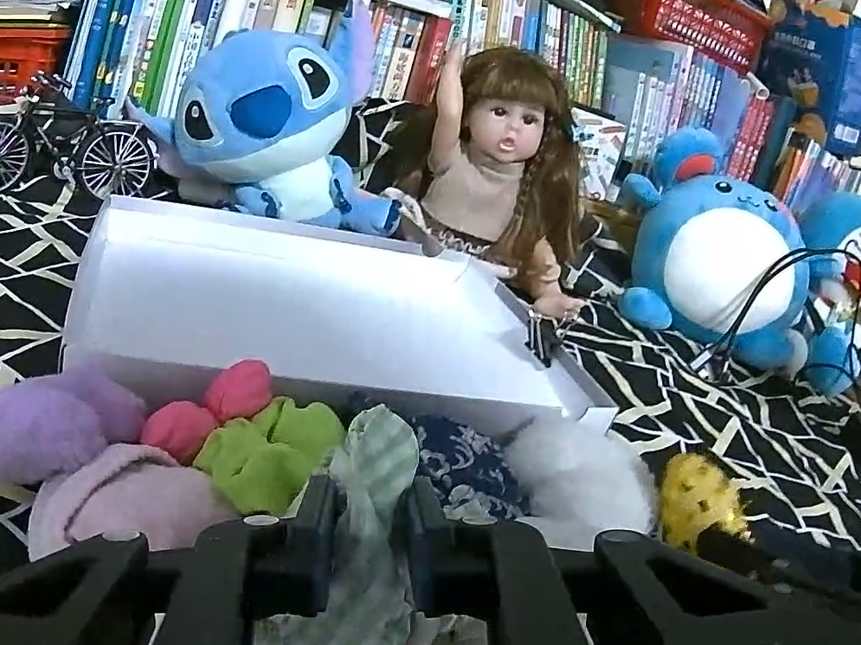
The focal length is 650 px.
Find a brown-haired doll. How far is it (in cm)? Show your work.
Pixel: (496, 179)
Edges: (398, 184), (579, 180)
Span in pixels = sqrt((579 - 398)**2 + (184 - 180)**2) = 181 px
True span ~ 17.3 cm
Distance from the camera = focal length * true span / span in pixels = 650 * 17.3 / 181 = 62.1 cm
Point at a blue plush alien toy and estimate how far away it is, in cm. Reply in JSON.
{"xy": [260, 120], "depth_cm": 46.1}
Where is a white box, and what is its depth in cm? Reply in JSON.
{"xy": [183, 292], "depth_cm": 39.4}
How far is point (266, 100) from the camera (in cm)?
45.5
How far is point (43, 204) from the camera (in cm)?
46.8
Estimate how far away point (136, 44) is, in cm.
50.8
